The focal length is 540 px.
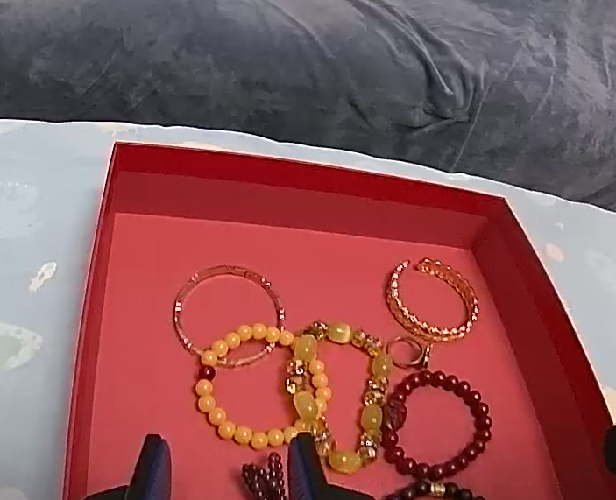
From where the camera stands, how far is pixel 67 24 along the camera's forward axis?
2.115 feet

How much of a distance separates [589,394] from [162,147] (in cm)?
25.4

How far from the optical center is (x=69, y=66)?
66.6 centimetres

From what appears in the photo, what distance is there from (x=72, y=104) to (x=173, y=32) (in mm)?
177

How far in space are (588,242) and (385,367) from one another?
0.919 feet

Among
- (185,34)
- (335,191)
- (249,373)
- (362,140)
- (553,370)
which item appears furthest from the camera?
(362,140)

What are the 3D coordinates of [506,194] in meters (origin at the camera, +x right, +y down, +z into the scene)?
(0.171, -0.050, 0.440)

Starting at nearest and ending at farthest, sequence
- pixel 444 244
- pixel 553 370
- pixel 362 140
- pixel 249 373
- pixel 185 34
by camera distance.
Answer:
pixel 249 373
pixel 553 370
pixel 444 244
pixel 185 34
pixel 362 140

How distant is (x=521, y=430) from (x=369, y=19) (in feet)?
2.306

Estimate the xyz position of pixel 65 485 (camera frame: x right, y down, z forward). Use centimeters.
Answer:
(-7.2, 7.1, 14.0)

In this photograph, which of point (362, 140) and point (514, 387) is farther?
point (362, 140)

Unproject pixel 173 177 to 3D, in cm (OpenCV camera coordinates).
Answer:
(-7.1, -4.0, 28.4)

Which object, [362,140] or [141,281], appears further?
[362,140]

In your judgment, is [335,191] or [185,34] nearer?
[335,191]

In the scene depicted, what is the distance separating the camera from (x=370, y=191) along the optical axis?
0.313 meters

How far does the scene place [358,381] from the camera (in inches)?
10.30

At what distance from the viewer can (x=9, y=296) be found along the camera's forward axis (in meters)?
0.236

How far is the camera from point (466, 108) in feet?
2.801

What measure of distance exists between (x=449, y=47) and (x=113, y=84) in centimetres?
53.9

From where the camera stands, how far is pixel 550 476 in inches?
9.89

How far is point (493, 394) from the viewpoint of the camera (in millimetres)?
280

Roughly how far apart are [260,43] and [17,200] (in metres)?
0.535

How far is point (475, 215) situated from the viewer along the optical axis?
0.341m
